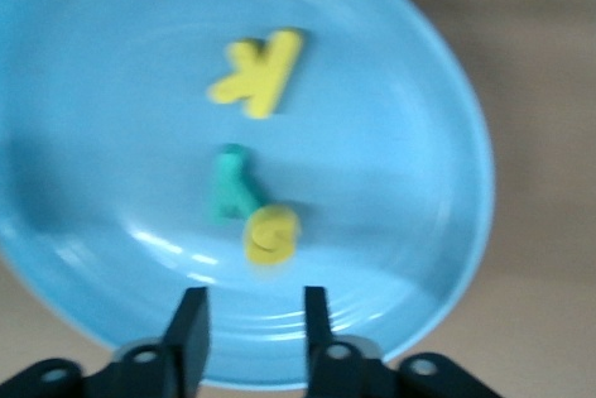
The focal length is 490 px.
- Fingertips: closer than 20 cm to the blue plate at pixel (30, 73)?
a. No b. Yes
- b
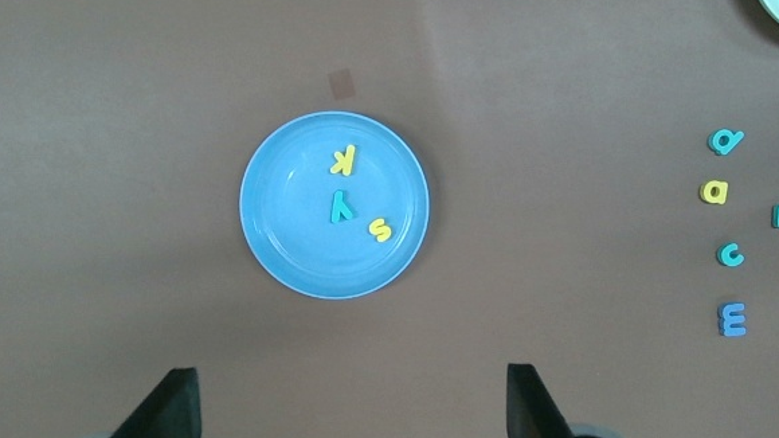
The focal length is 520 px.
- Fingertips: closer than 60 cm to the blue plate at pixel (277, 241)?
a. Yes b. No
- a
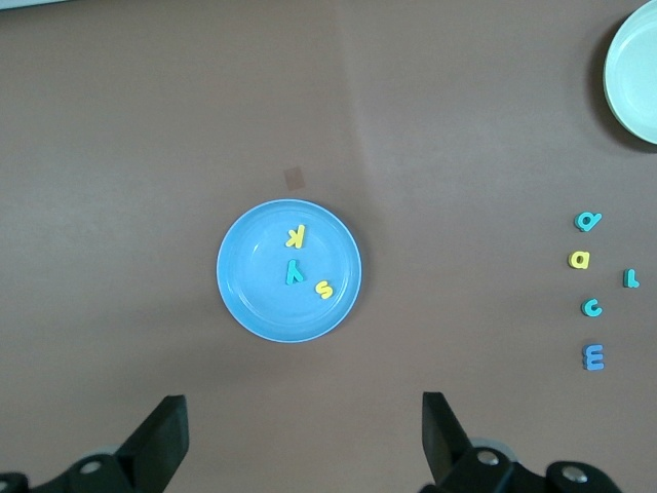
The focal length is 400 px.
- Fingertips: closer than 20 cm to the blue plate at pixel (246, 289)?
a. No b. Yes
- a
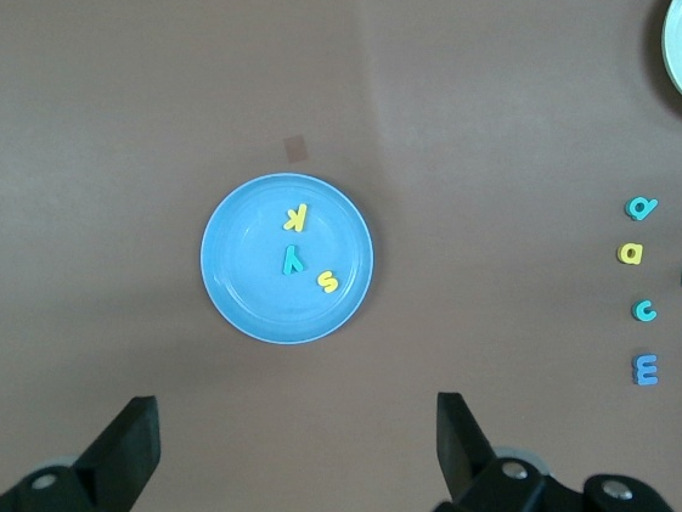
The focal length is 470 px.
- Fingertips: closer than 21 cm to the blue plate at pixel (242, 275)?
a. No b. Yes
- a
